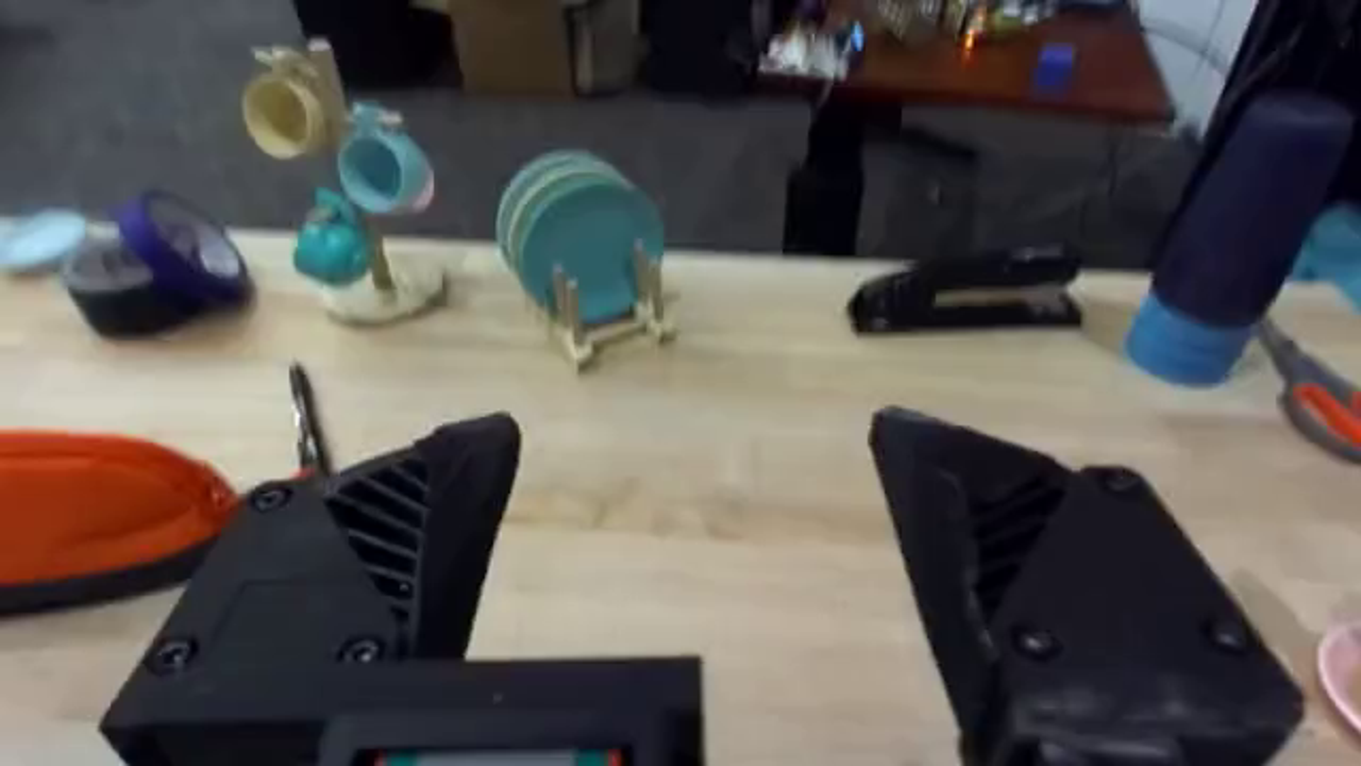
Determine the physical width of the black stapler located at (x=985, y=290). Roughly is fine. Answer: 0.06 meters
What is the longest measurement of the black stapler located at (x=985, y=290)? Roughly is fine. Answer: 0.17 meters
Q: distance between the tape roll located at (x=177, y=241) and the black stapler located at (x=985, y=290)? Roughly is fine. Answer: 0.63 meters
